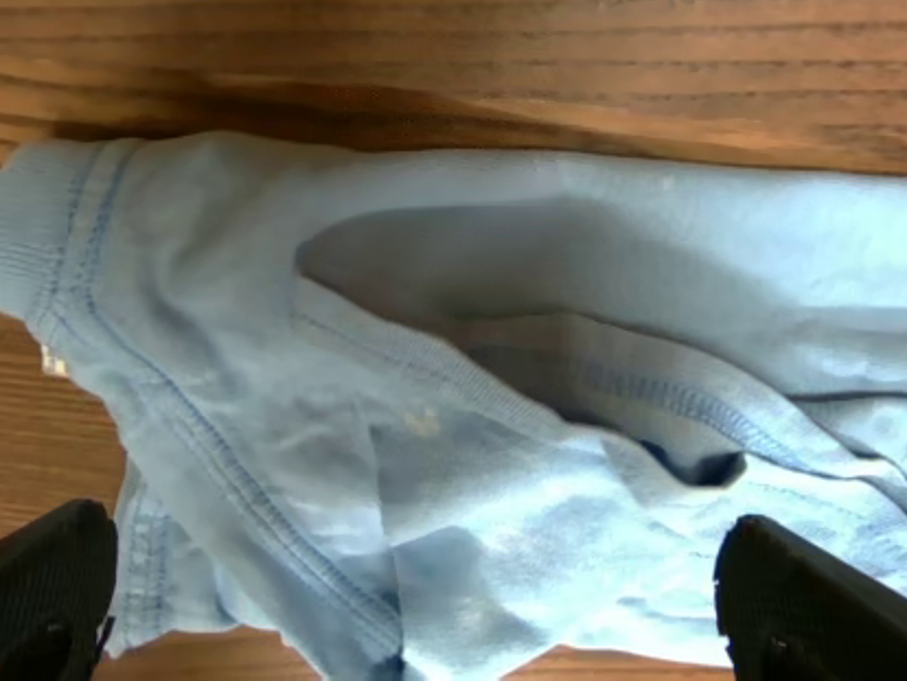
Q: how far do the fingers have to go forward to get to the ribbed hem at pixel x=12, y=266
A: 65 millimeters.
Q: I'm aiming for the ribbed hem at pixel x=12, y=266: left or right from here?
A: Left.
